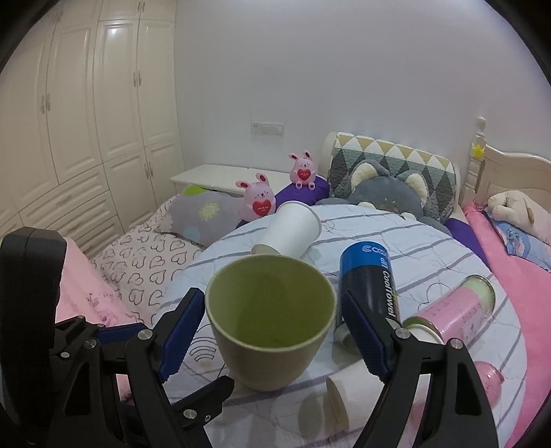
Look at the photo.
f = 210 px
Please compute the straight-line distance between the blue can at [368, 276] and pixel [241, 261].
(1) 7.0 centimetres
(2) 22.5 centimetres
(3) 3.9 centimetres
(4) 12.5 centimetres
4
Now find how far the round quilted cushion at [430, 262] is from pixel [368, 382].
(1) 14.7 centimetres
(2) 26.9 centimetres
2
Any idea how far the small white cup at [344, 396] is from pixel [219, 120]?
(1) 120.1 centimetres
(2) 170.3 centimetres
2
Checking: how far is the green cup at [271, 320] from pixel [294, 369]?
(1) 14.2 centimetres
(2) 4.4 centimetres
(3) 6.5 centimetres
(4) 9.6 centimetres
3
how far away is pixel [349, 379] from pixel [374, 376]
1.8 centimetres
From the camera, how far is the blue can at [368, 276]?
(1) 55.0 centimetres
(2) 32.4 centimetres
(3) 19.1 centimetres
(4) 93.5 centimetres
3
